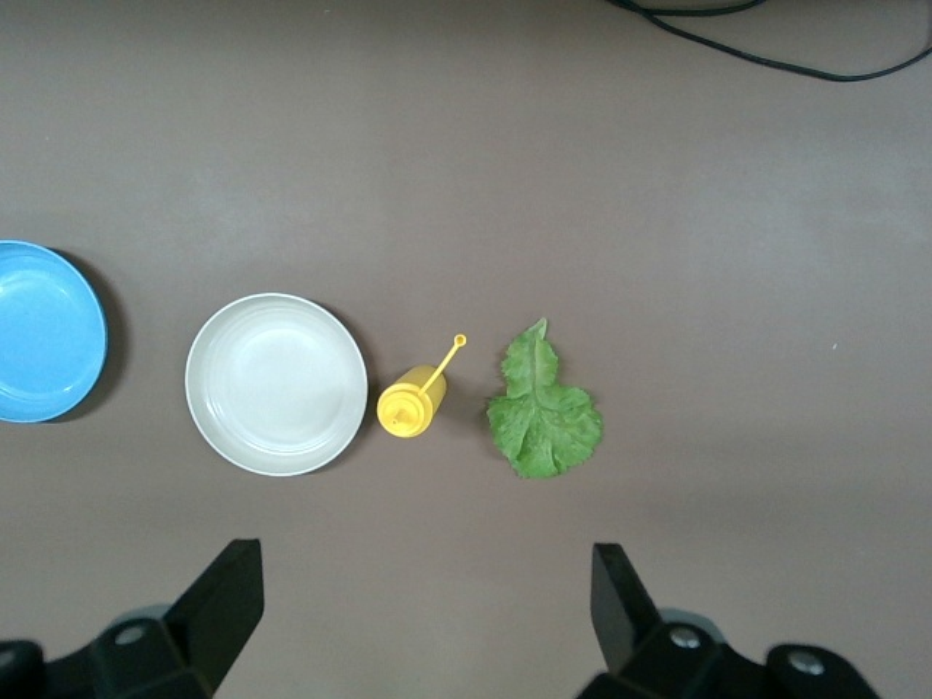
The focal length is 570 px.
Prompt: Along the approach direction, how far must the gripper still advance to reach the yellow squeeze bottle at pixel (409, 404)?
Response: Something like 302 mm.

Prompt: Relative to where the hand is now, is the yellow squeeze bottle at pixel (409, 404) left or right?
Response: I'd say left.

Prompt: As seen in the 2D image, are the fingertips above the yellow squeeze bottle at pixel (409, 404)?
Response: No.

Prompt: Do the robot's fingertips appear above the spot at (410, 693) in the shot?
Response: Yes.

